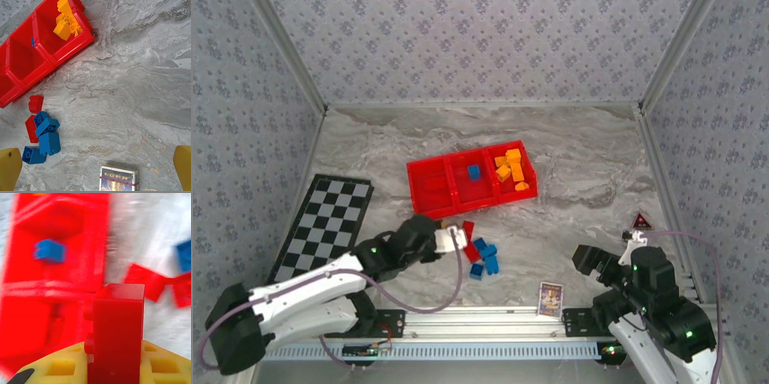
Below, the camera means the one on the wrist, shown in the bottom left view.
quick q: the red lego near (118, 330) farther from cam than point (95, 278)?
No

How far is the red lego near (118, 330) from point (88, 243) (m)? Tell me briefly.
The straight-line distance between the red lego near (118, 330) and point (88, 243) is 0.175 m.

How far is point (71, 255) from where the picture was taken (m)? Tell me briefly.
From where the picture was taken, point (71, 255) is about 0.304 m away.

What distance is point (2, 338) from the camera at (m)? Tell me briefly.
Point (2, 338) lies at roughly 0.284 m from the camera.

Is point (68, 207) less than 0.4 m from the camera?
Yes

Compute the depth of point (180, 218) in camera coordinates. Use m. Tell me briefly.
The range from the camera to point (180, 218) is 0.188 m.

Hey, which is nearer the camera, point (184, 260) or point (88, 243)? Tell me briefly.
Of point (184, 260) and point (88, 243), the lower depth value goes to point (184, 260).

